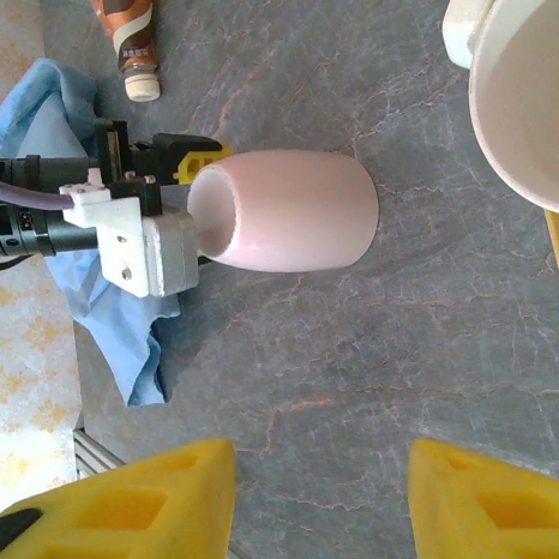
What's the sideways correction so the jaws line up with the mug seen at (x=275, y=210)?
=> 2.6 cm left
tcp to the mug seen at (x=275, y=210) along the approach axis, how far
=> 18.7 cm
